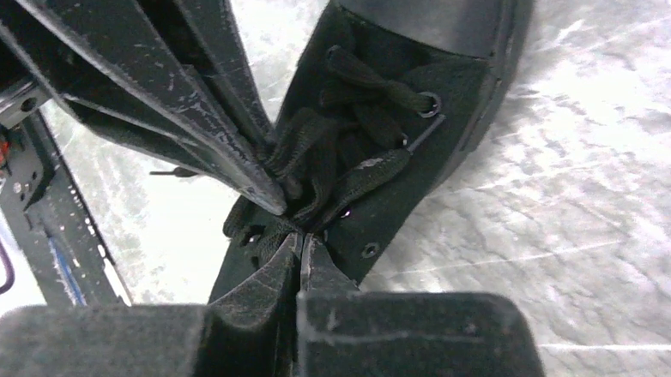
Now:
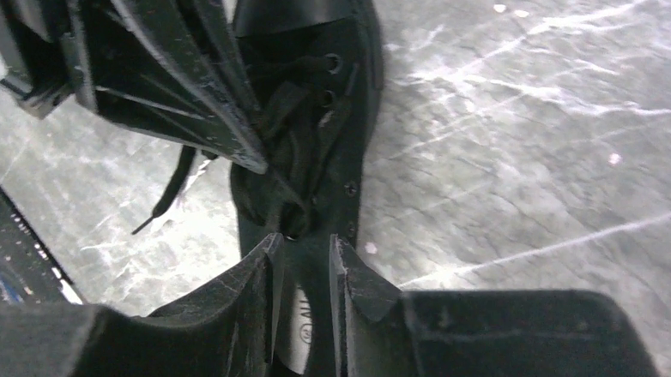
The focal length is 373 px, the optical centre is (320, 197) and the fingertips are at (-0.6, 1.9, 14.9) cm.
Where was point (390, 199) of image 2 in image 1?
[470, 239]
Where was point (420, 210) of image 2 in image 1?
[509, 260]
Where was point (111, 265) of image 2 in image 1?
[149, 254]
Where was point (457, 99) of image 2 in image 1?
[587, 125]
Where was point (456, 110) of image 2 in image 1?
[583, 138]
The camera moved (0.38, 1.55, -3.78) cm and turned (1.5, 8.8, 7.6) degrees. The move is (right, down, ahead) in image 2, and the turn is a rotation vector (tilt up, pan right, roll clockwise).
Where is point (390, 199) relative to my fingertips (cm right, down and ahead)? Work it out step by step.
Match in image 1: (470, 239)
Lens distortion: small
With the camera's turn undone = (470, 239) rotated by (-1.5, -8.8, -7.6) degrees = (412, 231)
Shift in y = 231 - 199 = 32 px
Pixels from centre = 231 - 197 = 34 px
Depth = (focal length × move down - pixels from centre × move ahead) / shift = (373 × 1.55 - 34 × (-3.78)) / 32 = (578.15 - (-128.52)) / 32 = 706.67 / 32 = 22.1 cm
Right of the camera = (x - centre x) × depth / focal length = (390 - 320) × 22.1 / 373 = 4.1 cm
Down from the camera = (y - centre y) × depth / focal length = (199 - 197) × 22.1 / 373 = 0.1 cm
Offset = (right, down, depth) - fingertips = (4.1, 0.1, 22.1) - (-0.6, 1.9, 14.9) = (4.7, -1.8, 7.2) cm
Would the fingertips close on that exact spot? no
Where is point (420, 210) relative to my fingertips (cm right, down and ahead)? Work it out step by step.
Match in image 1: (509, 260)
Lens distortion: small
With the camera's turn undone = (509, 260) rotated by (-1.5, -8.8, -7.6) degrees = (449, 245)
Shift in y = 245 - 210 = 35 px
Pixels from centre = 245 - 197 = 48 px
Depth = (focal length × move down - pixels from centre × move ahead) / shift = (373 × 1.55 - 48 × (-3.78)) / 35 = (578.15 - (-181.44)) / 35 = 759.59 / 35 = 21.7 cm
Right of the camera = (x - centre x) × depth / focal length = (420 - 320) × 21.7 / 373 = 5.8 cm
Down from the camera = (y - centre y) × depth / focal length = (210 - 197) × 21.7 / 373 = 0.8 cm
Offset = (right, down, depth) - fingertips = (5.8, 0.8, 21.7) - (-0.6, 1.9, 14.9) = (6.4, -1.1, 6.8) cm
Would the fingertips close on that exact spot? no
